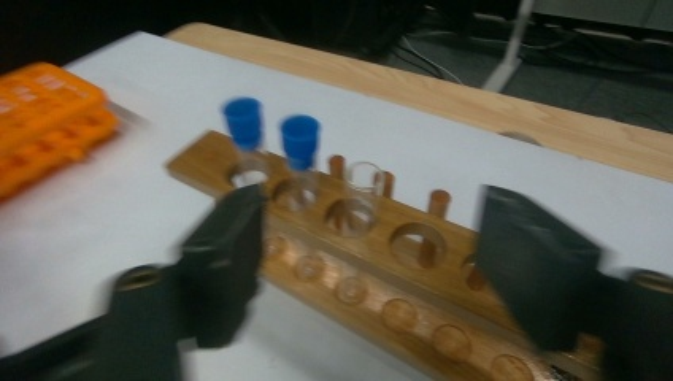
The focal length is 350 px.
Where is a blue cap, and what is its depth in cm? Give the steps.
Location: (300, 127)
Edges: (299, 116), (299, 169)
Span in the image = 169 - 116 = 53 px
Physical span: about 2.1 cm
Depth = focal length * physical span / span in the image = 350 * 2.1 / 53 = 13.9 cm
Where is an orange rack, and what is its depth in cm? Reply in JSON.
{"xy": [57, 121], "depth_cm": 29.6}
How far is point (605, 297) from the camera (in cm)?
6.3
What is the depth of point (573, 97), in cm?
136.7
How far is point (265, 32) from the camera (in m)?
1.503
